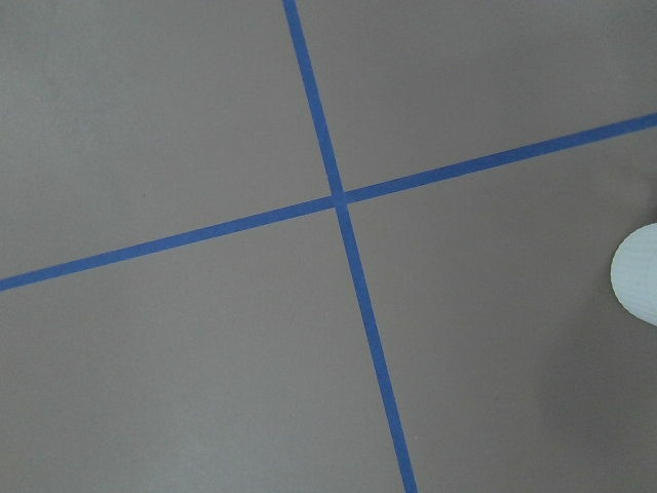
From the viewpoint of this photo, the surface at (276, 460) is 398 millimeters away.
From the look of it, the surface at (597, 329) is 367 millimeters from the camera.
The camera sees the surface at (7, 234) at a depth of 415 millimeters.
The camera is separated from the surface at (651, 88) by 355 millimeters.
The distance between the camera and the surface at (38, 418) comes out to 419 millimeters.
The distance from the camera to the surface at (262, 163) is 389 millimeters.
